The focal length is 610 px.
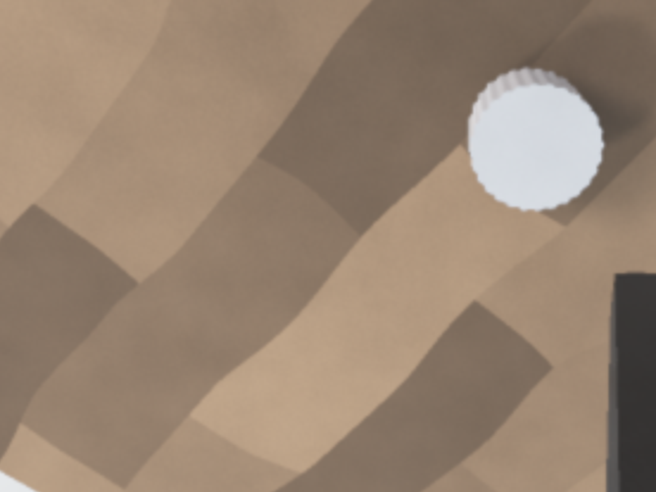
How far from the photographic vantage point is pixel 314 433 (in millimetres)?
183

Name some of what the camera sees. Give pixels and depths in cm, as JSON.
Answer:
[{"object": "cap", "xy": [533, 139], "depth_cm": 11.5}]

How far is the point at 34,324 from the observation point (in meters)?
0.184

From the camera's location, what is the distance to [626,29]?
0.116 m

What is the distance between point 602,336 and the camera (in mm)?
151

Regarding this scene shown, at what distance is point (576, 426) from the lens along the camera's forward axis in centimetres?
16.5
